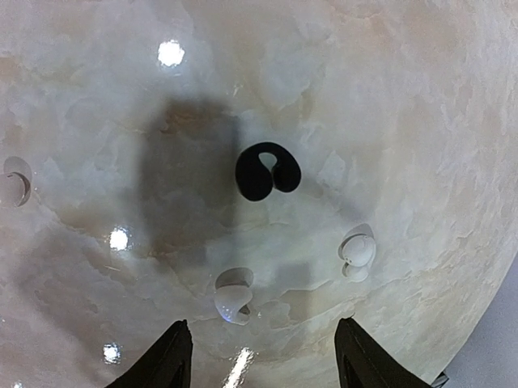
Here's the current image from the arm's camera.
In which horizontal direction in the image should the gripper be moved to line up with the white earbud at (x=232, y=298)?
left
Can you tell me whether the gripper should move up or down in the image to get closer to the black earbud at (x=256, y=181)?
up
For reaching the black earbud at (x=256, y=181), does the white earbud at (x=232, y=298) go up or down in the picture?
up
